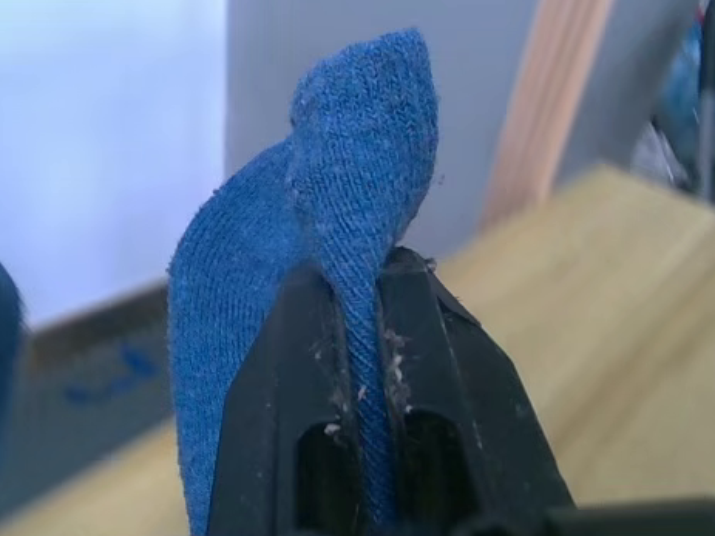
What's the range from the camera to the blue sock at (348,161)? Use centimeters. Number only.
9.4
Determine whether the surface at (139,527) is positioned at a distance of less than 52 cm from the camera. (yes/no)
yes
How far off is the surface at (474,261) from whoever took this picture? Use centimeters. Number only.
37.5
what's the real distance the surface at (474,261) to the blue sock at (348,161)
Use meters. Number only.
0.290
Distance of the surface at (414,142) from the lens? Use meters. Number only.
0.097
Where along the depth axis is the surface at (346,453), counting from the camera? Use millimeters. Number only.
65
